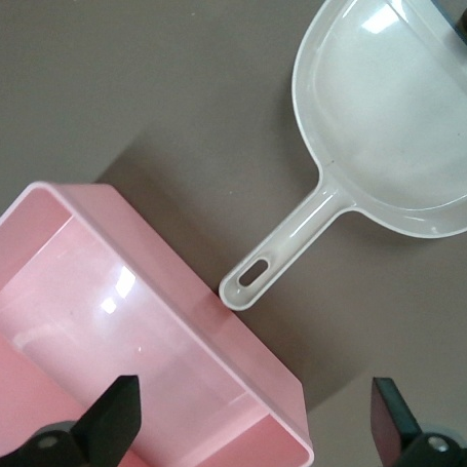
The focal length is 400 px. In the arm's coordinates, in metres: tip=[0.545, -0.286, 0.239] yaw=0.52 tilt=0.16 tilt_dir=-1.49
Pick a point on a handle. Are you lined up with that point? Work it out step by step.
Handle: at (262, 267)
Going straight down, the gripper lands at: (285, 257)
Gap right in the image ≈ -0.016 m
Gap up in the image ≈ 0.008 m (measured in the arm's xy plane; from this camera angle, the point appears below the landing spot)
Image right, in the arm's axes = (cos(yaw), sin(yaw)) = (cos(0.52), sin(0.52)) = (0.868, 0.497)
Image up, in the arm's axes = (-sin(yaw), cos(yaw)) = (-0.497, 0.868)
Move = gap right · image right + gap up · image up = -0.016 · (0.868, 0.497) + 0.008 · (-0.497, 0.868) = (-0.018, -0.001) m
Goal = tip + move = (0.545, -0.286) + (-0.018, -0.001) = (0.527, -0.287) m
Length of the move = √((-0.018)² + (-0.001)²) = 0.018 m
Lined up (within 0.02 m)? 0.018 < 0.02, so yes
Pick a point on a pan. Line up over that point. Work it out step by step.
Pan: at (419, 143)
Going straight down, the gripper lands at: (285, 257)
Gap right in the image ≈ 0.124 m
Gap up in the image ≈ 0.109 m
Image right, in the arm's axes = (cos(yaw), sin(yaw)) = (cos(0.52), sin(0.52)) = (0.868, 0.497)
Image up, in the arm's axes = (-sin(yaw), cos(yaw)) = (-0.497, 0.868)
Move = gap right · image right + gap up · image up = 0.124 · (0.868, 0.497) + 0.109 · (-0.497, 0.868) = (0.053, 0.156) m
Goal = tip + move = (0.545, -0.286) + (0.053, 0.156) = (0.598, -0.130) m
Length of the move = √(0.053² + 0.156²) = 0.165 m
Lined up to begin with (within 0.02 m)? 0.165 ≥ 0.02, so no
